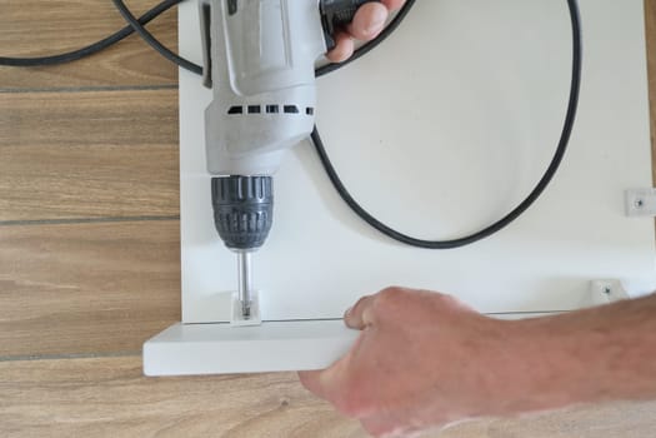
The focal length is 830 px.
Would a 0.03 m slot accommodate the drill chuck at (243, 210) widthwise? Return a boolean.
False
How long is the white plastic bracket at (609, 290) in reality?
~0.032 m
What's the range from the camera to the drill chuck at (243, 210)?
~0.587 m
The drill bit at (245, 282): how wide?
~0.008 m
